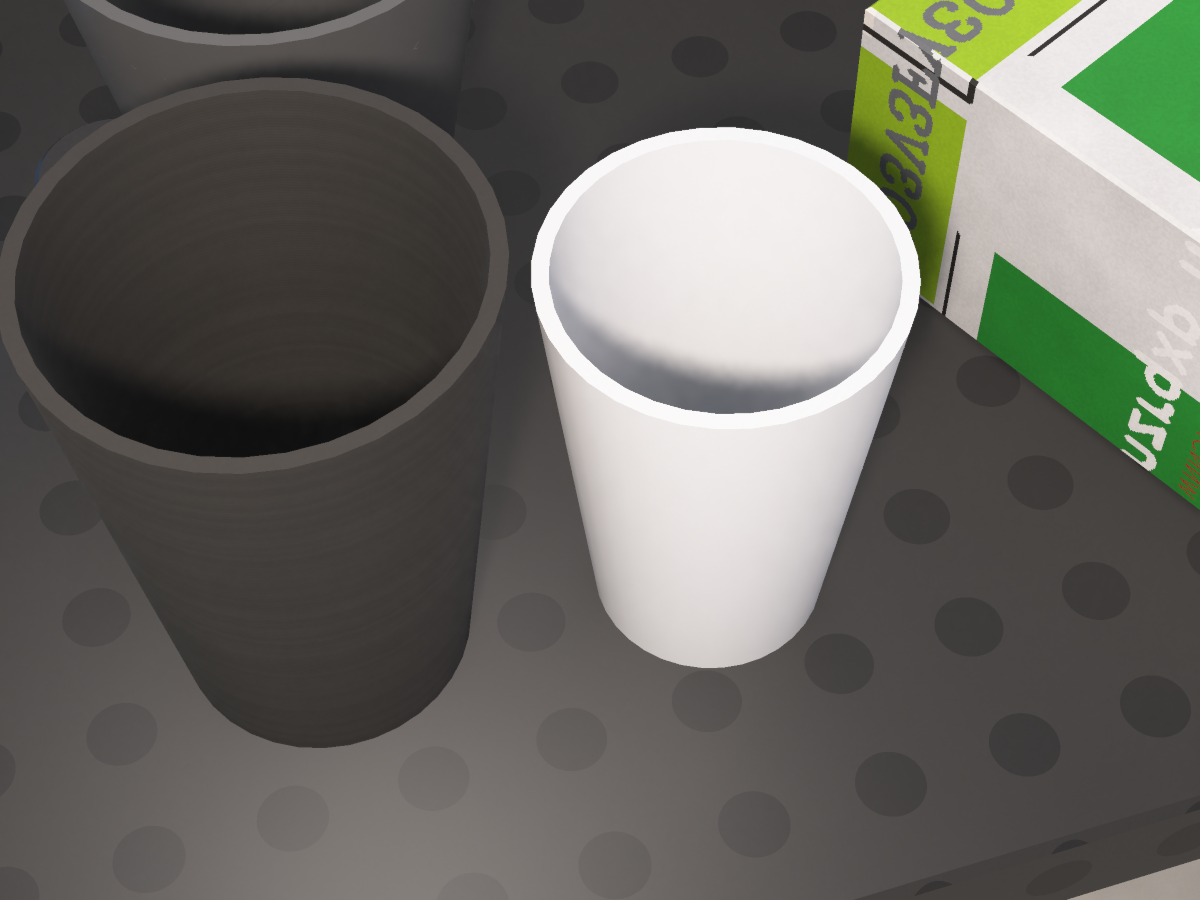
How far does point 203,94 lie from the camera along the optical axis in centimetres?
38.6

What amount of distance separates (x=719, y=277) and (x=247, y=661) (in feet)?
0.369

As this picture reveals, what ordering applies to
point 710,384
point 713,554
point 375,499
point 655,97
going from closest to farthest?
1. point 375,499
2. point 713,554
3. point 710,384
4. point 655,97

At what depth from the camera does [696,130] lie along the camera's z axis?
0.403 meters

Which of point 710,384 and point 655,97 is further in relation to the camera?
point 655,97

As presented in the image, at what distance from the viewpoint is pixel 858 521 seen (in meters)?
0.469

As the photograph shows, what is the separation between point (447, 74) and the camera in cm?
47.3

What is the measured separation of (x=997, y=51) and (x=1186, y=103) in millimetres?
38

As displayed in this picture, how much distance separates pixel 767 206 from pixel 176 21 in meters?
0.168

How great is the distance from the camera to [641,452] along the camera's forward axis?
1.247ft

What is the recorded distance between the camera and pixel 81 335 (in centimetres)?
39.2

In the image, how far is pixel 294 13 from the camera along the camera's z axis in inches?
20.74

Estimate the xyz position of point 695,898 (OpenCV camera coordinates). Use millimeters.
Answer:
(18, 83, 422)

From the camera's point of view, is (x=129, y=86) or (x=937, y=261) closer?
(x=129, y=86)

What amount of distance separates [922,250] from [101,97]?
0.651 feet

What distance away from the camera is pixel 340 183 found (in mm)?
401

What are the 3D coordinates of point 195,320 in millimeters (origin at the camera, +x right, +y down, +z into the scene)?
(-75, -24, 419)
